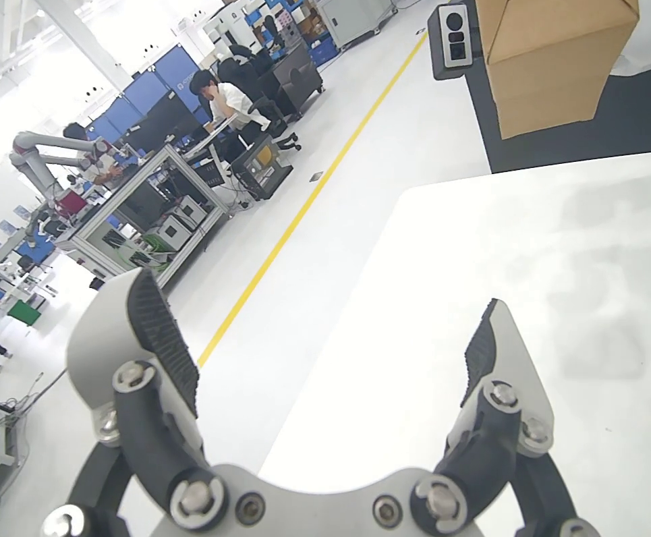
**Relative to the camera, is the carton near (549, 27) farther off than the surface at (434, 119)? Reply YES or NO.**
NO

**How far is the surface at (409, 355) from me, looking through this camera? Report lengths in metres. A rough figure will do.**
0.56 metres

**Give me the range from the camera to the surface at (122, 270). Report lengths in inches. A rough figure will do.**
105 inches

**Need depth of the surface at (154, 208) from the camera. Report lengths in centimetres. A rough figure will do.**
341 centimetres

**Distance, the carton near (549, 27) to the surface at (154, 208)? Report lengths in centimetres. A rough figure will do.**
381 centimetres

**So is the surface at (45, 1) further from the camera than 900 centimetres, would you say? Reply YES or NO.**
NO

